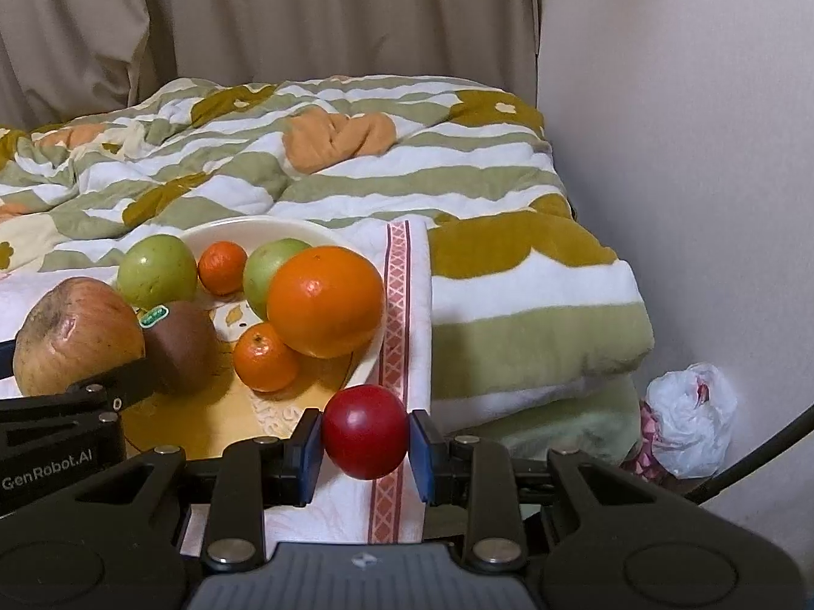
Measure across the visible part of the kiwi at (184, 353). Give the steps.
Actual size ~ 5.1 cm
Edges: (169, 304), (196, 391)
Size in the image = sqrt((196 - 169)**2 + (391 - 304)**2) = 91 px
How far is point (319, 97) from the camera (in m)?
1.045
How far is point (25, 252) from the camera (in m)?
0.706
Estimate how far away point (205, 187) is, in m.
0.696
